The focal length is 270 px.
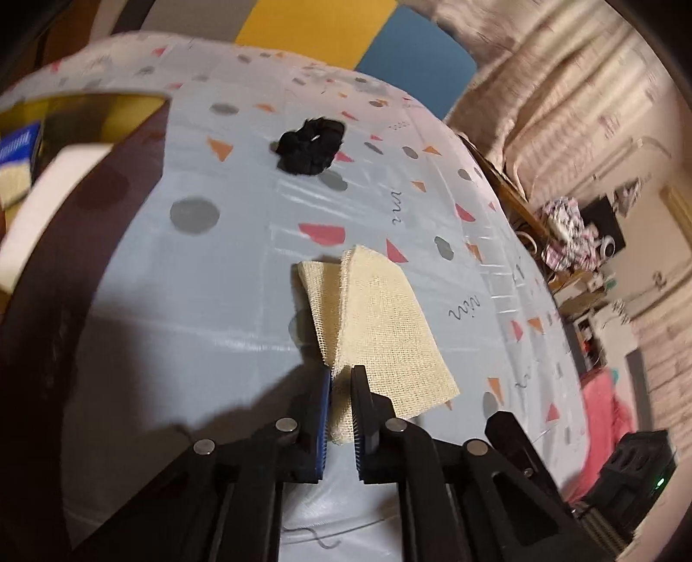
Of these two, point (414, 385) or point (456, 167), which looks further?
point (456, 167)

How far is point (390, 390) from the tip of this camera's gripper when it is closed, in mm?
30

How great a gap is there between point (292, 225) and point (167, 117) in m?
0.109

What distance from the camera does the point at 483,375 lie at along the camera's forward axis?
20.4 centimetres

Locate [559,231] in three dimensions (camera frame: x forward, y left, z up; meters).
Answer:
(1.122, -1.289, 0.412)

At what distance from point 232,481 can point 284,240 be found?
13.5 centimetres

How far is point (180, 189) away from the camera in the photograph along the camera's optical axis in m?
0.134

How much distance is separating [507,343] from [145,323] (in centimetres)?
31.7

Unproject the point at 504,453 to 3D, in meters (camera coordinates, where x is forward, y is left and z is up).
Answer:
(0.101, -0.084, -0.077)

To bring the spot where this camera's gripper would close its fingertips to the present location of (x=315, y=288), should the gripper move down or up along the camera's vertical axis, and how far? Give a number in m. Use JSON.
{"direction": "up", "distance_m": 0.042}

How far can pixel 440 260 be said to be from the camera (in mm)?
255

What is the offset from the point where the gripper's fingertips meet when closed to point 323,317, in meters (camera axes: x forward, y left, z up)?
(0.006, 0.008, 0.027)

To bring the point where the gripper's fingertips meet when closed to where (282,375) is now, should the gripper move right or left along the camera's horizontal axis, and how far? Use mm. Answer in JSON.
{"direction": "left", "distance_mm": 26}

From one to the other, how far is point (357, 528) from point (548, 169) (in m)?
1.553

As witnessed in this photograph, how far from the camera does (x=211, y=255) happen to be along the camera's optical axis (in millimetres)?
128

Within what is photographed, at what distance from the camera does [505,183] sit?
0.818 meters

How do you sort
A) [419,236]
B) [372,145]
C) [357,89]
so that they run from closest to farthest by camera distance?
1. [419,236]
2. [372,145]
3. [357,89]

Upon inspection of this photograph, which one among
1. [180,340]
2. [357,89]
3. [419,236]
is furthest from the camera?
[357,89]

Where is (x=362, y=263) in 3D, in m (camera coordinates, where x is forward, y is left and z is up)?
(0.161, -0.014, 0.024)

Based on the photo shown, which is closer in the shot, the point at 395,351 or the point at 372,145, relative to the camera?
the point at 395,351

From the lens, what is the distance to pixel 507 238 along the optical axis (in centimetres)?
42.9

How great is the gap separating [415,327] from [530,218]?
1.086 meters

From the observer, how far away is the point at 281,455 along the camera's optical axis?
0.066 m

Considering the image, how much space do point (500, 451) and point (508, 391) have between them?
14.0cm

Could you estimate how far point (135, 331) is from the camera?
8.9 cm

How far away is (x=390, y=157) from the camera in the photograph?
32.9cm

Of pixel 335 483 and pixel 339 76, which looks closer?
pixel 335 483
